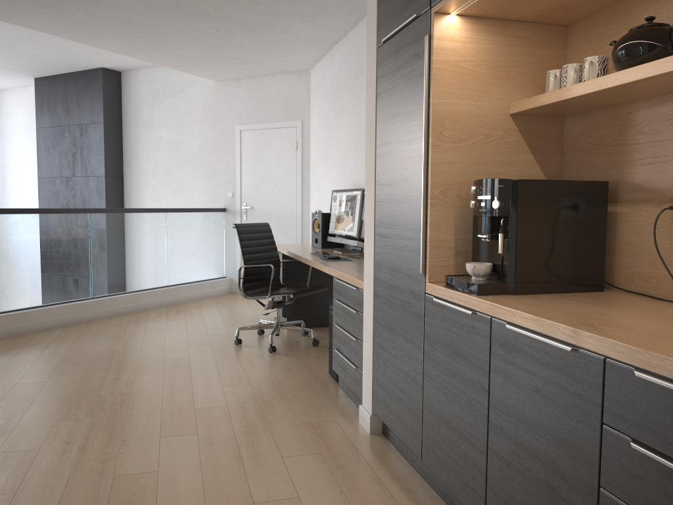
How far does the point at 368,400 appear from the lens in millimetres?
2987

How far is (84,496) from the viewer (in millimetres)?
2295

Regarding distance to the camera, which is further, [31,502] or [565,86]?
[31,502]

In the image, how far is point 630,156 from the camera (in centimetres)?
204

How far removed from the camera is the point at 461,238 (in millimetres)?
2301

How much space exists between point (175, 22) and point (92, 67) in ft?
11.8

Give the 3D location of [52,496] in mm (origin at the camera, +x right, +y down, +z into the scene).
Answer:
(-1115, 958, 2292)

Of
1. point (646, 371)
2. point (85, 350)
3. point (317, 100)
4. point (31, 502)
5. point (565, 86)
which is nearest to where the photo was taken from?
point (646, 371)

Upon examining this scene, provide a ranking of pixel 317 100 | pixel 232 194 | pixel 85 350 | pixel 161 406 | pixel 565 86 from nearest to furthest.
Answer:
pixel 565 86, pixel 161 406, pixel 85 350, pixel 317 100, pixel 232 194

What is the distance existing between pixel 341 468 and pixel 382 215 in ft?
3.80

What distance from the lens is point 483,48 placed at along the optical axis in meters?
2.26

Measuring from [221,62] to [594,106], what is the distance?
16.5ft

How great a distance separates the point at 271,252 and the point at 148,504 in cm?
294

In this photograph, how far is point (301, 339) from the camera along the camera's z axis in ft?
16.4

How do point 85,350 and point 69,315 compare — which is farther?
point 69,315

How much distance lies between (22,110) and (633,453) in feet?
33.8

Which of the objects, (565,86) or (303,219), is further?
(303,219)

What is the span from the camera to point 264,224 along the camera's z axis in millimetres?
5042

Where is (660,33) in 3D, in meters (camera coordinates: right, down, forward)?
(0.94, -0.63, 1.69)

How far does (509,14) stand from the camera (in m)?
2.22

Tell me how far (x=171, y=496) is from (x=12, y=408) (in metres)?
1.53

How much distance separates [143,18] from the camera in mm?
4889

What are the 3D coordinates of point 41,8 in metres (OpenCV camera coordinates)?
(-2.37, -1.95, 4.68)
